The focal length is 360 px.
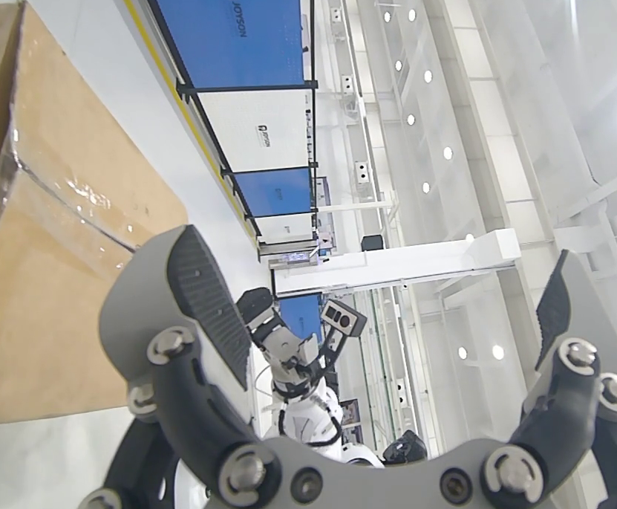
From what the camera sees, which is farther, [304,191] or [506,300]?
[506,300]

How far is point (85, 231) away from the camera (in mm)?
287

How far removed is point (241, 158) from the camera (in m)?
3.859

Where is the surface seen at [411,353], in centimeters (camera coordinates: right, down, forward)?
(203.6, 198.8, 693.1)

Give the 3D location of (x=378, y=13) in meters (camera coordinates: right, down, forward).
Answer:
(1.506, -5.504, 7.603)

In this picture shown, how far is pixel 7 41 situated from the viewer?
22.1cm

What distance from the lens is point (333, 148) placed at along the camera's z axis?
7160 mm

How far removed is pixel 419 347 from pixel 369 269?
2.265 m

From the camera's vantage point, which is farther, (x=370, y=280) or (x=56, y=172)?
(x=370, y=280)

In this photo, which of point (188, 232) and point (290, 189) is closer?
point (188, 232)

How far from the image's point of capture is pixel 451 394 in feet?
21.708

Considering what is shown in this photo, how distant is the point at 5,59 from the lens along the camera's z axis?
0.219m

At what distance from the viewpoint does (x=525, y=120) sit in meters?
4.887

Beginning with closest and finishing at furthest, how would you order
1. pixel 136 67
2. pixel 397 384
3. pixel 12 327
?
pixel 12 327
pixel 136 67
pixel 397 384

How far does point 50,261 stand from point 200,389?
22.0 centimetres

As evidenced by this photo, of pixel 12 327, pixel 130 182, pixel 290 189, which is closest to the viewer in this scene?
pixel 12 327

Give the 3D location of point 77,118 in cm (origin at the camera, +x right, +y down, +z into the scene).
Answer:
(-16.9, -10.0, 28.6)

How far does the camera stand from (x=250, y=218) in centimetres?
511.8

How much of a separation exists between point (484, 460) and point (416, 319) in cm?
743.3

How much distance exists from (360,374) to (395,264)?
297.7 centimetres

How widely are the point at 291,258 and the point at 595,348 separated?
247.65 inches

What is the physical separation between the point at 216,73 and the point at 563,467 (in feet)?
10.675

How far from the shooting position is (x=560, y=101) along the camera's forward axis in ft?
13.814
